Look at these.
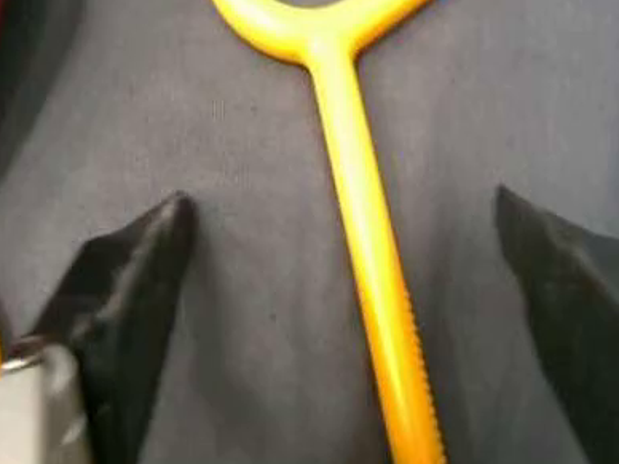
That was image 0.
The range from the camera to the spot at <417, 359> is 5.1 inches.
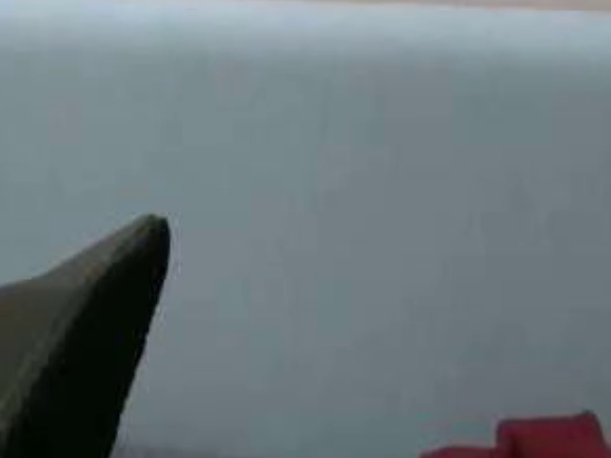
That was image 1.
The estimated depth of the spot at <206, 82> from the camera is 28.8 inches.
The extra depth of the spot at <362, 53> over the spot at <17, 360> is 24.1 inches.
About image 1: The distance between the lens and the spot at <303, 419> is 30.8 inches.
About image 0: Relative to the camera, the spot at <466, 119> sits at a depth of 6.1 inches.
